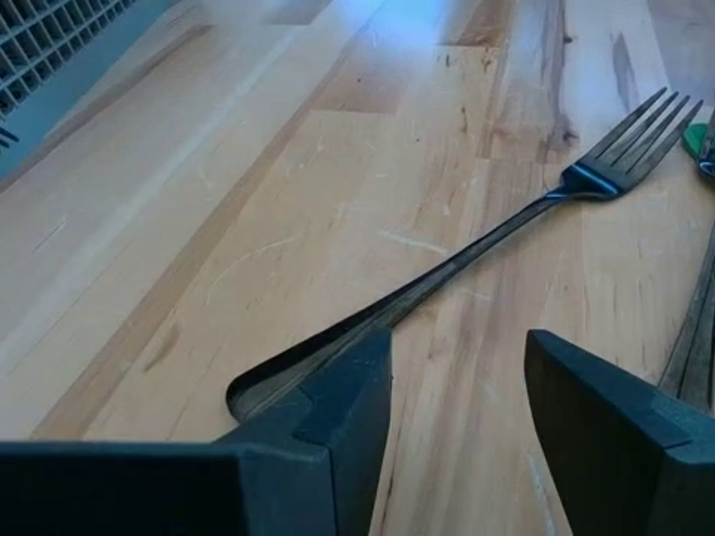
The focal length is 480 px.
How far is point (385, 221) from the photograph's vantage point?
7.31 inches

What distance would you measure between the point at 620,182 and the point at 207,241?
0.16 m

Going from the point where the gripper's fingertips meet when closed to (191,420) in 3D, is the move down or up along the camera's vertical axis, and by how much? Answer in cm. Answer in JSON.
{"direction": "down", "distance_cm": 2.3}

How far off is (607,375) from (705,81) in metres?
0.23

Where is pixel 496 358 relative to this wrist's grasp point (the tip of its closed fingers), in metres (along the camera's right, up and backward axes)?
(0.020, -0.006, -0.030)

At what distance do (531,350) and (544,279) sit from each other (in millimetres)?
64

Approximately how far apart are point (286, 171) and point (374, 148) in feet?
0.13

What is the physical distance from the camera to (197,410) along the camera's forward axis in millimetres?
140

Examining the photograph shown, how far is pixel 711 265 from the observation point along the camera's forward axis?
5.74 inches

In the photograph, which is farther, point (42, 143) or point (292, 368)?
point (42, 143)

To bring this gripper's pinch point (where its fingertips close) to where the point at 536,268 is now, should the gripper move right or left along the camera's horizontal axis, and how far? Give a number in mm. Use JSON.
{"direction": "right", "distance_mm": 40}

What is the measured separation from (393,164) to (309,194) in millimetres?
39

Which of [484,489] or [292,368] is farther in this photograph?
[292,368]

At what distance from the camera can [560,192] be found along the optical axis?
180mm

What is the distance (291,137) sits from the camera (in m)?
0.23

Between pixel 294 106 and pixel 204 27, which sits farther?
pixel 204 27

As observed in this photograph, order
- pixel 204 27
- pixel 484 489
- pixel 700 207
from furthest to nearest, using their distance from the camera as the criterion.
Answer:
pixel 204 27 > pixel 700 207 > pixel 484 489

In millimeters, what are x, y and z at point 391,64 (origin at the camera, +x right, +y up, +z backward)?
(20, 117, -278)

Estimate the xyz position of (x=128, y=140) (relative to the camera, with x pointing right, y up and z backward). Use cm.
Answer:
(-11.3, 6.3, -25.1)

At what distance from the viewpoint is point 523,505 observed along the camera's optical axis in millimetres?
110

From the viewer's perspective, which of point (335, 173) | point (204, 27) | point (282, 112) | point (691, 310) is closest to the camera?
point (691, 310)

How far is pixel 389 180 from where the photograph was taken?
0.20 metres

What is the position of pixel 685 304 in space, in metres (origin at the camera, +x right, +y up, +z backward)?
(0.103, -0.011, -0.141)

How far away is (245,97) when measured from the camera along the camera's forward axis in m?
0.27

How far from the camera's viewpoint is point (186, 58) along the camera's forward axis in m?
0.32

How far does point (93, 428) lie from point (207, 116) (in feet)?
0.56

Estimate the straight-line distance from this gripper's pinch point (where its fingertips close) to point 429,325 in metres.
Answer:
0.04
